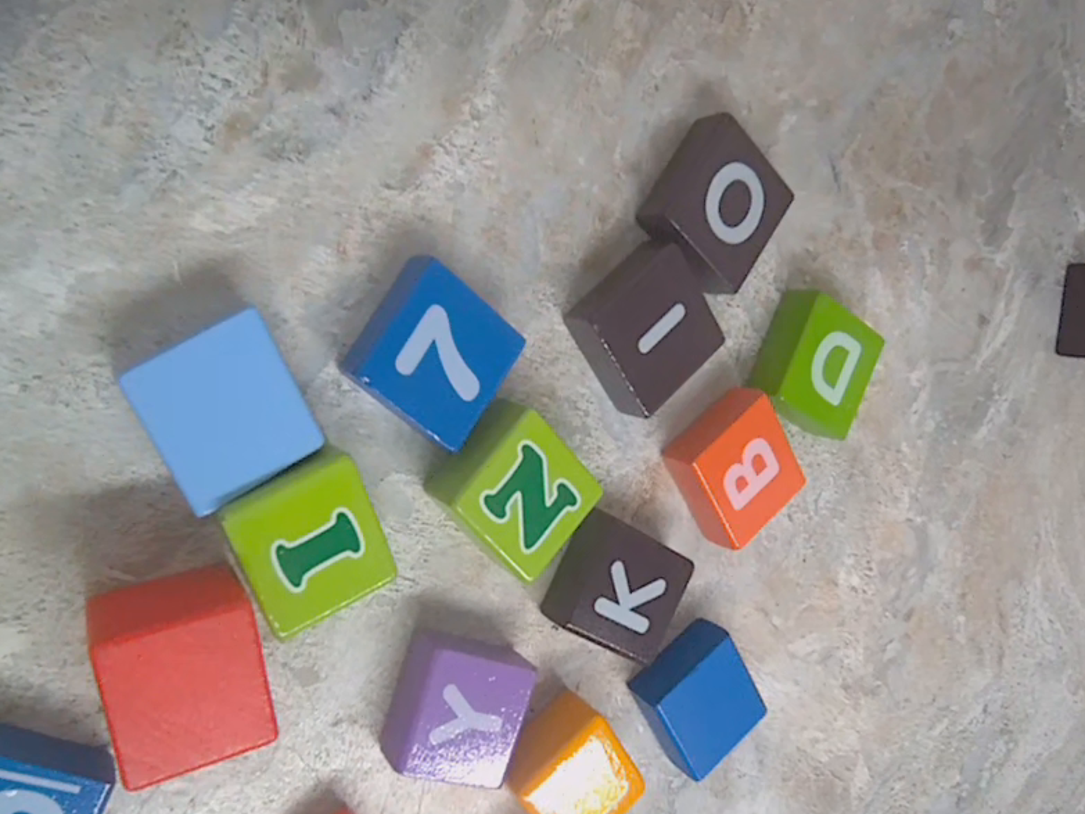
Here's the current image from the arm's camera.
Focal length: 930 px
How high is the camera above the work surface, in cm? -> roughly 20.5 centimetres
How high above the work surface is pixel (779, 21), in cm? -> roughly 0.0 centimetres
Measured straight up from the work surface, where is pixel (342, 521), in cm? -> roughly 1.9 centimetres
